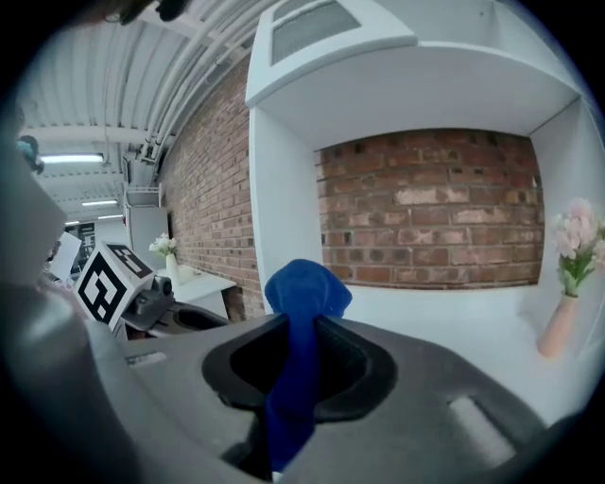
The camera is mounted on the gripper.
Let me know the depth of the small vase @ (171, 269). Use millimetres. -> 714
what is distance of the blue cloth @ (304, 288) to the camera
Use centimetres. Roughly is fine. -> 11
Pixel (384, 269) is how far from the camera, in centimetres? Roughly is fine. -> 41
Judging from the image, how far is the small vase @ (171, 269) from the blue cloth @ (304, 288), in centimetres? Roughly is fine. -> 105
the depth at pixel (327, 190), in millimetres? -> 470
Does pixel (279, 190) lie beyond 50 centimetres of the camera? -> No
